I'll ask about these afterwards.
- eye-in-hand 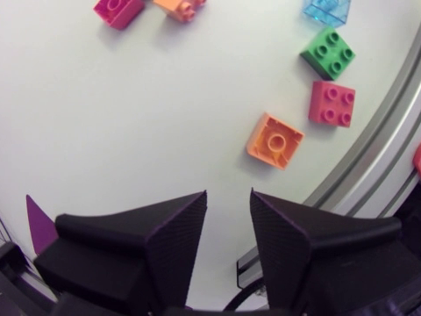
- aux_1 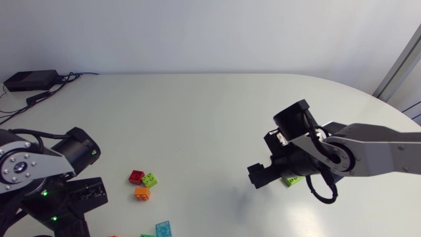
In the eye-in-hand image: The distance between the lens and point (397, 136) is 0.104 m.
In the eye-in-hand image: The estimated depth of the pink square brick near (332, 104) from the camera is 0.123 m.
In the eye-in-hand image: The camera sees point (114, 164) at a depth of 0.182 m.
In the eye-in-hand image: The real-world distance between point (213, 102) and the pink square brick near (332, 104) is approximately 0.092 m.
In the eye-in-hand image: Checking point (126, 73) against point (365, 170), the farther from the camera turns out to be point (126, 73).
